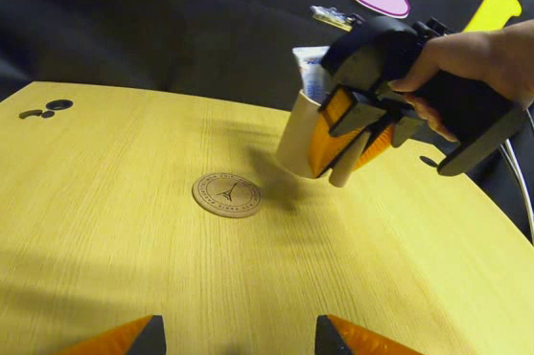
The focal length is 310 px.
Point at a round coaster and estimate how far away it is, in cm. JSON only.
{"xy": [226, 192], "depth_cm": 37.7}
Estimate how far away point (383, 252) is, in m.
0.345
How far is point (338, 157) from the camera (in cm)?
31.0
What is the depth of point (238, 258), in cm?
29.3
